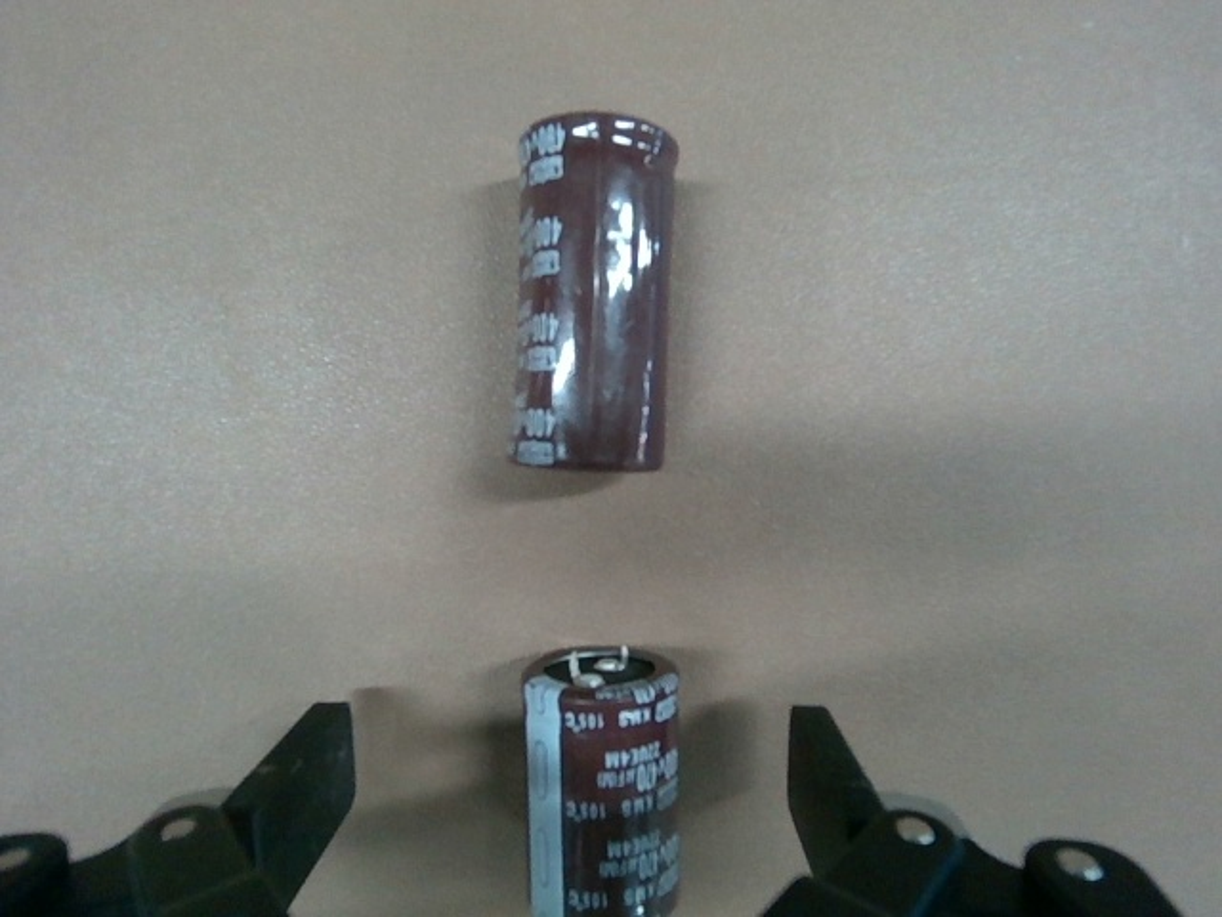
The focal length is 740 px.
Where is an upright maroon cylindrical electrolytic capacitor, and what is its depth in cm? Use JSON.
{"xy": [602, 784], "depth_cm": 13.0}
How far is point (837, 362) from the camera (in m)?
0.16
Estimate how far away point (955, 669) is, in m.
0.16
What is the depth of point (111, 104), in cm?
14.7
